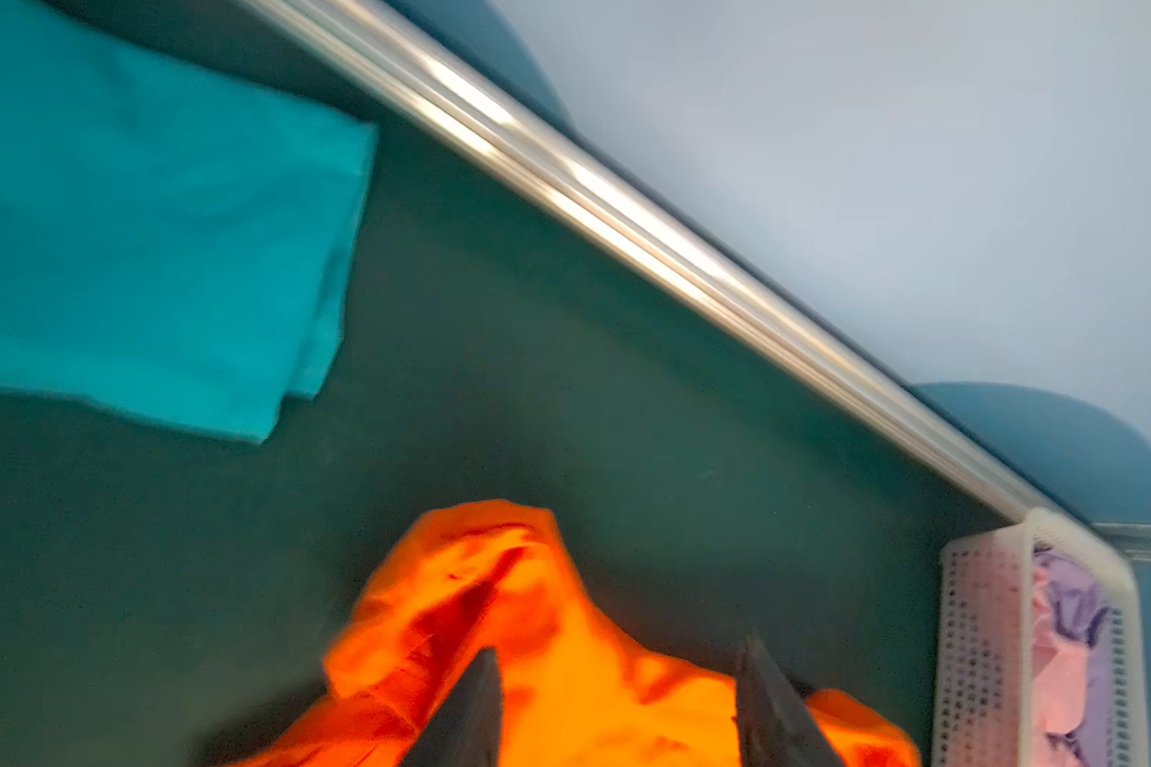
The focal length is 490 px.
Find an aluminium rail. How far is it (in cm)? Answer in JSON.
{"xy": [611, 202], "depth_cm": 34.1}
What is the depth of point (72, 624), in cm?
24.2
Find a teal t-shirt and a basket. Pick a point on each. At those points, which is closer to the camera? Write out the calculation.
Teal t-shirt: at (130, 254), depth ≈ 25.1 cm
Basket: at (982, 628), depth ≈ 48.9 cm
Compare the depths: 25.1 < 48.9
Closer to the camera: teal t-shirt
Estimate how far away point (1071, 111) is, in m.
0.23
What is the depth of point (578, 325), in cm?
40.0
